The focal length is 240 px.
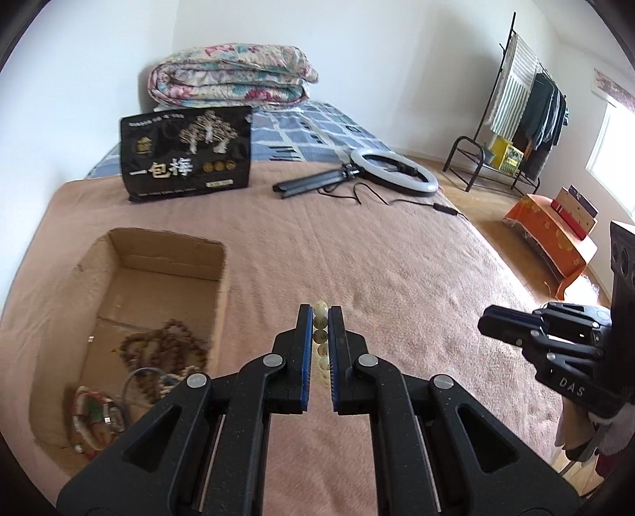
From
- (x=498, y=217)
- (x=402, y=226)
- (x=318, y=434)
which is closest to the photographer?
(x=318, y=434)

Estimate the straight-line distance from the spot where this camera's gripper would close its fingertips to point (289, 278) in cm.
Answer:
16.7

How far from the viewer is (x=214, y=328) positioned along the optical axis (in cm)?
16.6

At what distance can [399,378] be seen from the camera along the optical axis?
0.218 ft

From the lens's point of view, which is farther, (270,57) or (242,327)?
(270,57)

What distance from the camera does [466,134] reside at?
1798 millimetres

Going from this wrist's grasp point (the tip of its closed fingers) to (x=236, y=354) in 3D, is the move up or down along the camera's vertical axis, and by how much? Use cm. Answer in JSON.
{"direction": "down", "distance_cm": 6.5}

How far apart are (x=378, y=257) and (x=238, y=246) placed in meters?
0.20

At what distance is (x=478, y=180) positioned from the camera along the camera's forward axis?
1905 mm

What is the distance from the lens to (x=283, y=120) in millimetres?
851

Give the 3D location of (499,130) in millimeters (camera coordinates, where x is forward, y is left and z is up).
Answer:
(1381, -1456, 965)

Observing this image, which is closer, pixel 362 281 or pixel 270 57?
pixel 362 281

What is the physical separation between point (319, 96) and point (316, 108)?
30.8 cm

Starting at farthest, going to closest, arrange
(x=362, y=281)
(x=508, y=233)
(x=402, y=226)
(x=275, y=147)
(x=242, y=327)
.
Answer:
(x=508, y=233) > (x=275, y=147) > (x=402, y=226) > (x=362, y=281) > (x=242, y=327)

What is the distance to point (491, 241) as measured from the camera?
1.12 meters

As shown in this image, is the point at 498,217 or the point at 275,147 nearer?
the point at 275,147

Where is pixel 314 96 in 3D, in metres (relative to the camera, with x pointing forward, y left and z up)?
(1.349, 0.023, 0.991)

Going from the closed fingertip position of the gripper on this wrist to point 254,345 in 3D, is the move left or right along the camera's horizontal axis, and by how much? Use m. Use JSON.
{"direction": "left", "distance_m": 0.062}

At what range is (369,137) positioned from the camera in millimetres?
896

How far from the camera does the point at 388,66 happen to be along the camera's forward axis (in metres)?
1.27

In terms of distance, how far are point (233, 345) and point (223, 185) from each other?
0.28 metres

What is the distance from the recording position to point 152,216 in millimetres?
323

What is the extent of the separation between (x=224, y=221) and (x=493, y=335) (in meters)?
0.36

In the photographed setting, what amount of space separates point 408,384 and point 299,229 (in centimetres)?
31.3

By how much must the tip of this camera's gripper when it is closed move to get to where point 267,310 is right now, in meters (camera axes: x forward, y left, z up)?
(0.125, 0.055, -0.030)

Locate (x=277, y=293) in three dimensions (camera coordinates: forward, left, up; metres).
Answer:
(0.275, 0.047, -0.049)

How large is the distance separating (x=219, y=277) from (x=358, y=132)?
89.6 cm
